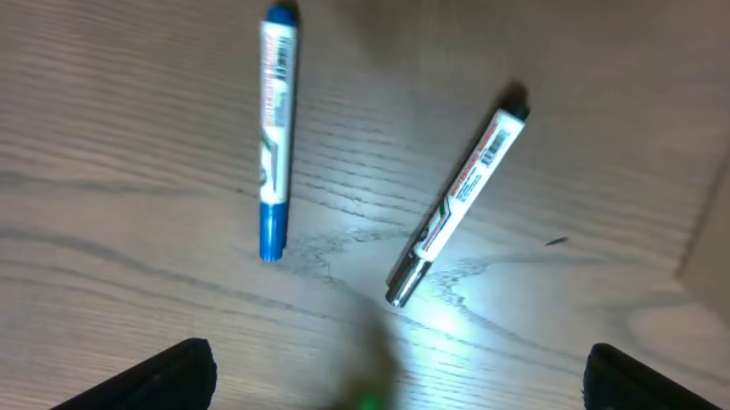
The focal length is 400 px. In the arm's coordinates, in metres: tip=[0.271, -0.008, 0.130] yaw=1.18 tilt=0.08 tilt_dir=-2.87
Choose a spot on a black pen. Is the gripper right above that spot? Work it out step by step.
Black pen: at (457, 195)
Where the gripper would land: (407, 182)
Offset right in the picture ≈ 0.027 m
Offset up in the picture ≈ -0.003 m
Picture right, in the arm's axes = (cos(yaw), sin(yaw)) = (cos(1.18), sin(1.18)) = (0.381, 0.925)
Picture up, in the arm's axes = (-sin(yaw), cos(yaw)) = (-0.925, 0.381)
Move = offset right × picture right + offset up × picture up = 0.027 × (0.381, 0.925) + (-0.003) × (-0.925, 0.381) = (0.013, 0.024) m
New position = tip + move = (0.271, -0.008) + (0.013, 0.024) = (0.284, 0.016) m
Distance to move = √(0.013² + 0.024²) = 0.027 m
Lined up (within 0.02 m)? 0.027 ≥ 0.02, so no
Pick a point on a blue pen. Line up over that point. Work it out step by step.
Blue pen: at (276, 135)
Where the gripper would land: (407, 182)
Offset right in the picture ≈ -0.069 m
Offset up in the picture ≈ 0.029 m
Picture right, in the arm's axes = (cos(yaw), sin(yaw)) = (cos(1.18), sin(1.18)) = (0.381, 0.925)
Picture up, in the arm's axes = (-sin(yaw), cos(yaw)) = (-0.925, 0.381)
Move = offset right × picture right + offset up × picture up = -0.069 × (0.381, 0.925) + 0.029 × (-0.925, 0.381) = (-0.053, -0.053) m
New position = tip + move = (0.271, -0.008) + (-0.053, -0.053) = (0.218, -0.061) m
Distance to move = √((-0.053)² + (-0.053)²) = 0.075 m
Already lined up (within 0.02 m)? 0.075 ≥ 0.02, so no
